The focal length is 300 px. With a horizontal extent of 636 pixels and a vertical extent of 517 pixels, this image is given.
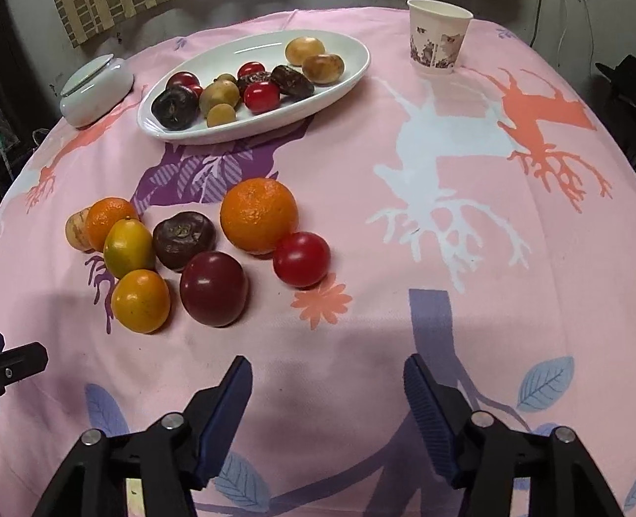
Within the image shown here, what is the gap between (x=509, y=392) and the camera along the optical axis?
0.127 m

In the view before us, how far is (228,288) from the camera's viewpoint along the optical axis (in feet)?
0.499

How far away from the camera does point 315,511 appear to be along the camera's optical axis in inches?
4.37

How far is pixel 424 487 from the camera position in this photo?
0.111 metres

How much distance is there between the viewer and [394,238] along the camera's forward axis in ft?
0.596

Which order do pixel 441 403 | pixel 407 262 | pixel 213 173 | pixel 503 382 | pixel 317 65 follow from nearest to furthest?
pixel 441 403 → pixel 503 382 → pixel 407 262 → pixel 213 173 → pixel 317 65

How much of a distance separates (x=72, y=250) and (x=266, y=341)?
219mm

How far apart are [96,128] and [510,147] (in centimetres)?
51.5

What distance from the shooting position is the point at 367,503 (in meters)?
0.111

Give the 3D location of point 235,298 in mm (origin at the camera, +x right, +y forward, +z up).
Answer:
(-44, 155, -20)

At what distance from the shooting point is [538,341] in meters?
0.136

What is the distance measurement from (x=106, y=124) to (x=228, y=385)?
43.5cm

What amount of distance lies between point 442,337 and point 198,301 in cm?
13.1

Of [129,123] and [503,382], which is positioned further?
[129,123]

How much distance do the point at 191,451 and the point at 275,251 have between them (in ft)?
0.379

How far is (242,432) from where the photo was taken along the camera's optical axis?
13.5cm

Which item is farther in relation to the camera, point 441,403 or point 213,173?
point 213,173

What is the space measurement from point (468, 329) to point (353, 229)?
0.302 feet

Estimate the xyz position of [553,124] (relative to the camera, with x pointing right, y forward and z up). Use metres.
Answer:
(0.231, 0.212, 0.141)

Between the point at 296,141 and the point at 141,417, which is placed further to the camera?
the point at 296,141

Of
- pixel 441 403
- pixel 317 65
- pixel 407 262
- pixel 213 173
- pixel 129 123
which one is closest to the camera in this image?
pixel 441 403

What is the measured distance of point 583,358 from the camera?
0.404 ft

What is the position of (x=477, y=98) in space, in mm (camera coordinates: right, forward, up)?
(158, 245, 167)
